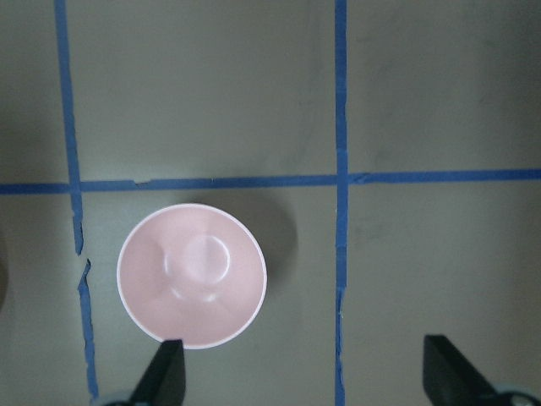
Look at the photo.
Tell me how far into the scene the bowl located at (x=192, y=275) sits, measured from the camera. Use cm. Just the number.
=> 36.1
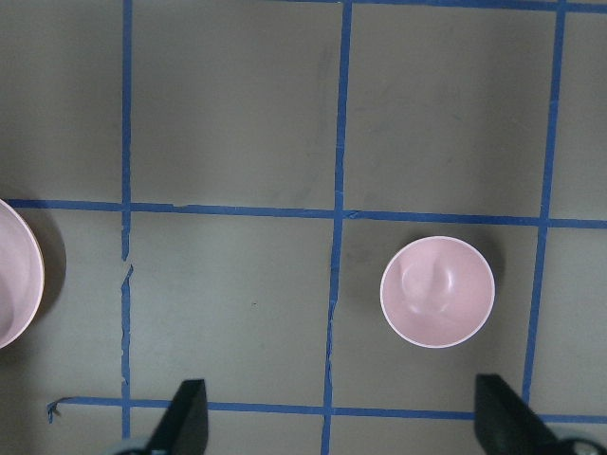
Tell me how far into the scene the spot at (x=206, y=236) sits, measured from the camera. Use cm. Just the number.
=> 50.4
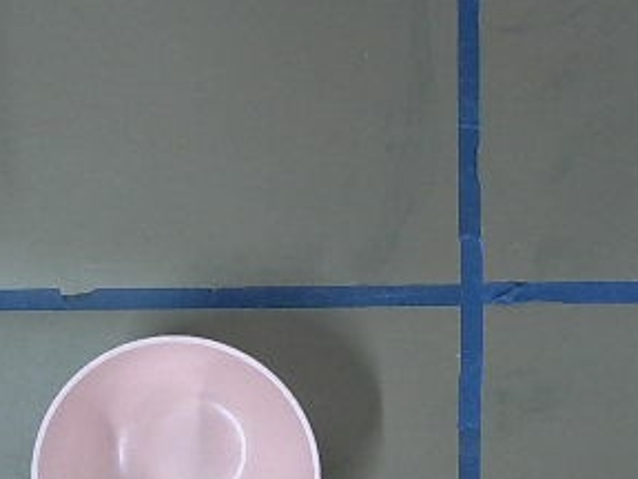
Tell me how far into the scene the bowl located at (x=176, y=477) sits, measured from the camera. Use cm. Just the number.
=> 46.8
